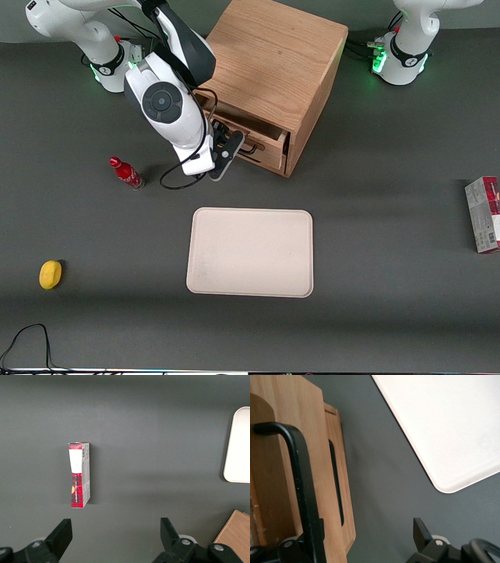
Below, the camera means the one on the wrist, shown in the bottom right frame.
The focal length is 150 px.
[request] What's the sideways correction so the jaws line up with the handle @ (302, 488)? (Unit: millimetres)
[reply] The lateral offset of the handle @ (302, 488) from the gripper fingertips is 43 mm left.
